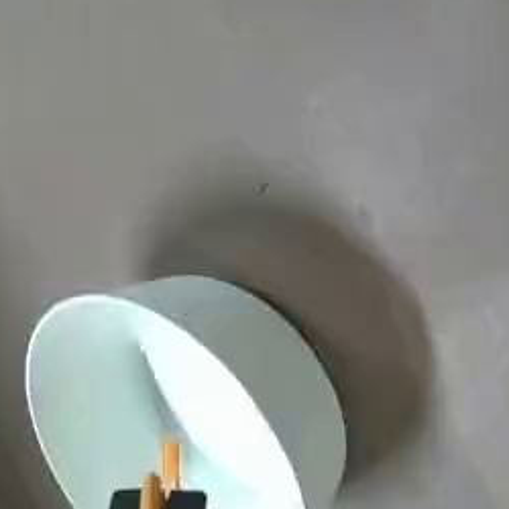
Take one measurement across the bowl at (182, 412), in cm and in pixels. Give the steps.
Real size ≈ 11.4 cm
Edges: (24, 359), (341, 476)
Size in pixels = √((341 − 24)² + (476 − 359)²) = 338 px
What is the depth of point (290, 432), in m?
0.221
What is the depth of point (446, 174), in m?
0.202
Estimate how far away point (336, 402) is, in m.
0.248
